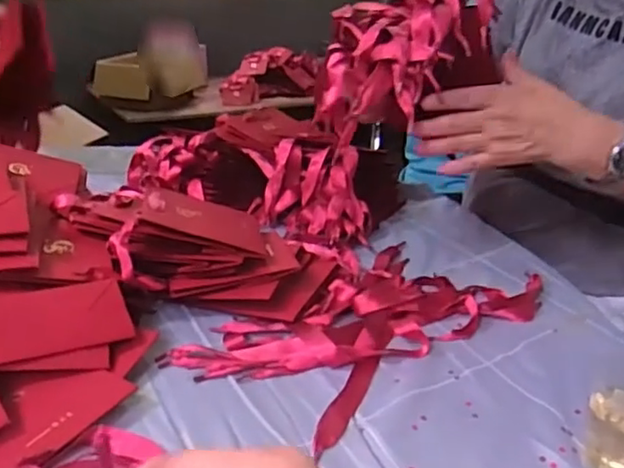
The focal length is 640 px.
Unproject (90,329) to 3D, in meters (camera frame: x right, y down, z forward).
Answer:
(-0.197, 0.084, 0.560)

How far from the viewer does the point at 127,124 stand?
9.145ft

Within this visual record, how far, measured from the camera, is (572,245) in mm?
835

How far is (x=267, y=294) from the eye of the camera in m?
0.662

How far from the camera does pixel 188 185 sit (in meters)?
0.862

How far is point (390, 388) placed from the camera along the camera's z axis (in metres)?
0.565

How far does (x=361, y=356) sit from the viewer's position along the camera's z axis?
60.0cm

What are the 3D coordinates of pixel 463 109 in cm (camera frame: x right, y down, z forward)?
(14.9, -12.3, 63.7)

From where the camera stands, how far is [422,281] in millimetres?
714

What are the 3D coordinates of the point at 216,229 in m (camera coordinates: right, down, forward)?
(-0.106, -0.005, 0.710)

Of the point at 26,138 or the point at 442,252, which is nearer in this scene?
the point at 442,252

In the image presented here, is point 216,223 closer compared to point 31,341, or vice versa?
point 31,341

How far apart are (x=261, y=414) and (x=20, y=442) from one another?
0.612ft

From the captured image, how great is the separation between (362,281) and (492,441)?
28.1cm

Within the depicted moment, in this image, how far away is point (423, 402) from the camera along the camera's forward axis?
0.550 metres

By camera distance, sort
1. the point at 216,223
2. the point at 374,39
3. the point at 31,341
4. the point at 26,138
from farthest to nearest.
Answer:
the point at 26,138, the point at 216,223, the point at 374,39, the point at 31,341

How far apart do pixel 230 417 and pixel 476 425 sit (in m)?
0.202

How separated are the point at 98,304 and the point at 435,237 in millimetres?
465

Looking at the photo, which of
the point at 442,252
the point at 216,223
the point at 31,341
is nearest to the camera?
the point at 31,341

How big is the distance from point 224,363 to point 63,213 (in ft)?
0.891

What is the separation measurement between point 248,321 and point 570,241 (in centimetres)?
44.3

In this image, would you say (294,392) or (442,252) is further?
(442,252)

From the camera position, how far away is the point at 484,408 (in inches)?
21.31
